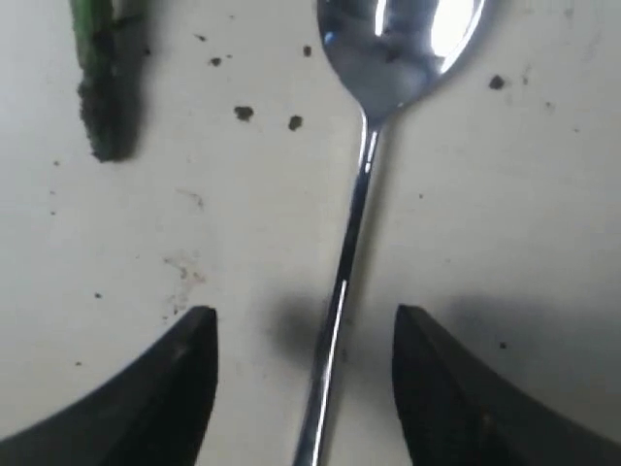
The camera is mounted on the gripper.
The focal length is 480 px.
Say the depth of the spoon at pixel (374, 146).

The depth is 4.9 inches.

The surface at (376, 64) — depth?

4.5 inches or so.

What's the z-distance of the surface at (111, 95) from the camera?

The surface at (111, 95) sits about 4.8 inches away.

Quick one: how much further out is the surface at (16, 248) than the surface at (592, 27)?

Just about 0.8 inches.

